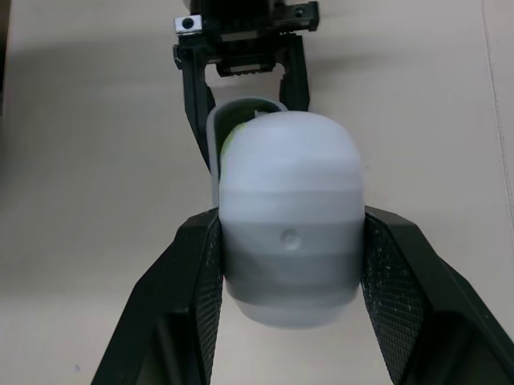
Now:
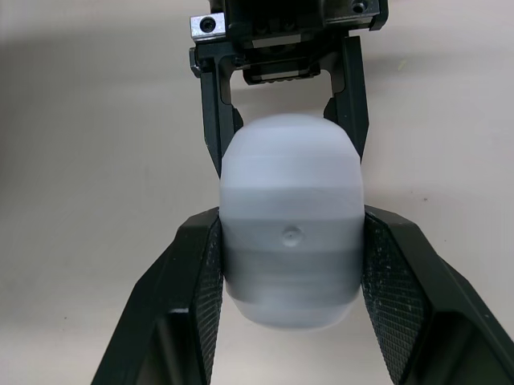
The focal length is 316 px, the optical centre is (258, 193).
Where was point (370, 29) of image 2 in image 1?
[309, 30]
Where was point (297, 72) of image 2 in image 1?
[259, 66]
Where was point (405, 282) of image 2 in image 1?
on the gripper
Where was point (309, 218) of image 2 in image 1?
moved
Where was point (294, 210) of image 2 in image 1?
moved
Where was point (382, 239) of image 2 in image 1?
on the gripper
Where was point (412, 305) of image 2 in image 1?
on the gripper
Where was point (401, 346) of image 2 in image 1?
on the gripper
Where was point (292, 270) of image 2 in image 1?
moved
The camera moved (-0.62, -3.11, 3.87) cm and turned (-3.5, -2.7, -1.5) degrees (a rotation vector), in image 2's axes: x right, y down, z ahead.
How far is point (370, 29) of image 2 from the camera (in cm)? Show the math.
Same point in image 1: (309, 30)
Lens distortion: small
Without the rotation = (309, 30) rotated by (3.5, 2.7, 1.5) degrees = (331, 5)
Parallax in x = 331 - 370 = -39 px
Pixels from centre = 331 - 258 = 73 px
Depth = (focal length * move right - pixels from centre * move ahead) / parallax = (316 * (-0.62) - 73 * 3.87) / (-39) = (-195.92 - 282.51) / (-39) = -478.43 / (-39) = 12.3 cm
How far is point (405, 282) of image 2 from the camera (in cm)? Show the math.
Same point in image 1: it moves with the camera, so can't triangulate
Depth by eye ~ 6.3 cm
